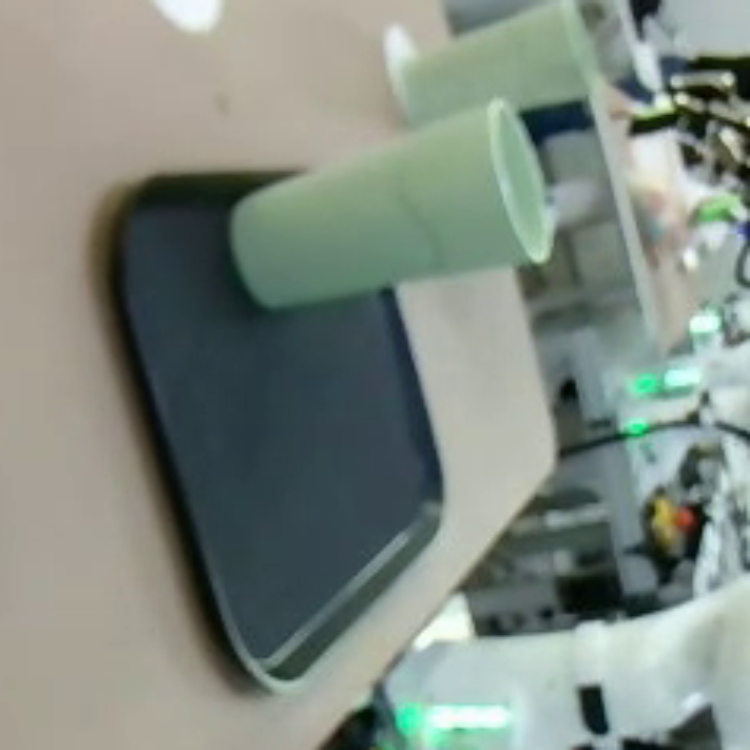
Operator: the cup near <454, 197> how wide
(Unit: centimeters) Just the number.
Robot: 6.9
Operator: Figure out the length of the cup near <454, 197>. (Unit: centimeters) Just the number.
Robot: 17.2
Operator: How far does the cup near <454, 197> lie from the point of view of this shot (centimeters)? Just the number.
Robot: 55.1
